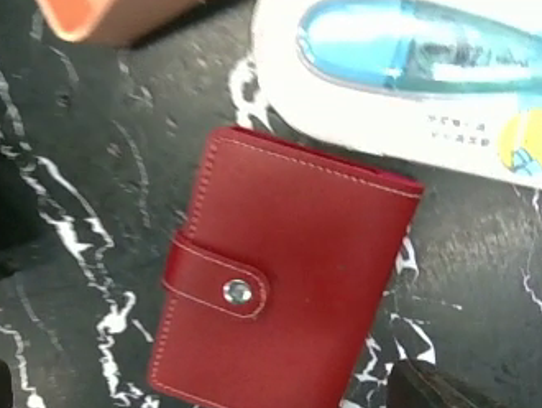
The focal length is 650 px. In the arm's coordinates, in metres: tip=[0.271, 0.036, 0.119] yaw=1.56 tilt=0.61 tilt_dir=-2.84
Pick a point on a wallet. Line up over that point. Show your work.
Wallet: pixel (281, 262)
Spot straight below the gripper: (252, 276)
Error right in the image ≈ 0.010 m
Error up in the image ≈ 0.005 m
Image right, in the arm's axes = (cos(yaw), sin(yaw)) = (cos(1.56), sin(1.56)) = (0.011, 1.000)
Image up, in the arm's axes = (-sin(yaw), cos(yaw)) = (-1.000, 0.011)
Move = error right * image right + error up * image up = 0.010 * (0.011, 1.000) + 0.005 * (-1.000, 0.011) = (-0.005, 0.010) m
New position = tip + move = (0.271, 0.036) + (-0.005, 0.010) = (0.266, 0.046) m
Length of the move = sqrt((-0.005)^2 + 0.010^2) = 0.011 m
Lined up to begin with (within 0.02 m)? 0.011 < 0.02, so yes
